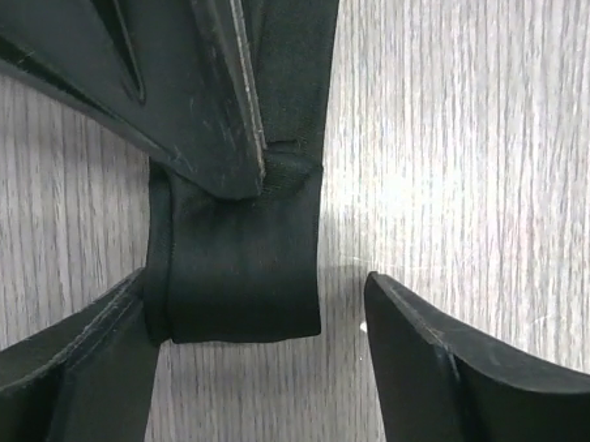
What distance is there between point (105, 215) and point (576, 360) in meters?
0.16

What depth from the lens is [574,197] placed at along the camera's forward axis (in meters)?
0.17

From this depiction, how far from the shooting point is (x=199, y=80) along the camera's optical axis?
11.0cm

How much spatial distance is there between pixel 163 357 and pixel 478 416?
10.6cm

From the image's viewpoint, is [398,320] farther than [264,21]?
No

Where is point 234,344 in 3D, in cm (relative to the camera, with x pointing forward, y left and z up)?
(15.6, 1.9, -3.8)

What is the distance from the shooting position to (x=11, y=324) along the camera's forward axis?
0.487ft

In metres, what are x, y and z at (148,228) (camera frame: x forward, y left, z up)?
(0.151, 0.044, -0.002)

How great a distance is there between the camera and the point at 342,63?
15.4 centimetres

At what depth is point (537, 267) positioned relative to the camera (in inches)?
6.49

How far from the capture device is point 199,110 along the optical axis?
0.377 feet

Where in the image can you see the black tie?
[243,278]

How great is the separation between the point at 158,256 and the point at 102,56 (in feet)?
0.20

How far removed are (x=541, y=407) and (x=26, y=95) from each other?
0.486ft

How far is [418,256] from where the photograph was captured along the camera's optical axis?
0.526 ft

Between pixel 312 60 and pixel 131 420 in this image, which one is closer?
pixel 131 420

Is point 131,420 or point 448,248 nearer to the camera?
point 131,420

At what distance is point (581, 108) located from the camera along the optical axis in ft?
0.53
